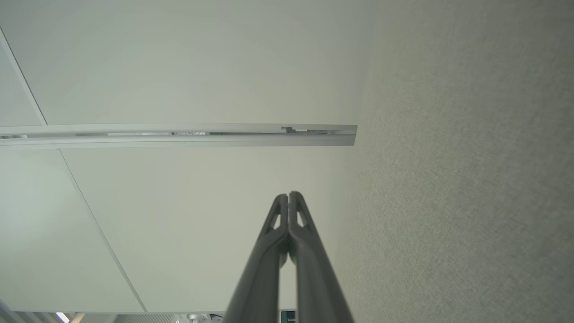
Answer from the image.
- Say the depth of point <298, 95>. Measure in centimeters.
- About 63.3 cm
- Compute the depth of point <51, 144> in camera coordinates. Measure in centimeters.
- About 64.2 cm
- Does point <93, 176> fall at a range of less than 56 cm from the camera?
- No
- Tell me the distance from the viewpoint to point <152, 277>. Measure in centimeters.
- About 93.9 cm
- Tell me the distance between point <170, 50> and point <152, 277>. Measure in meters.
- About 0.887 m
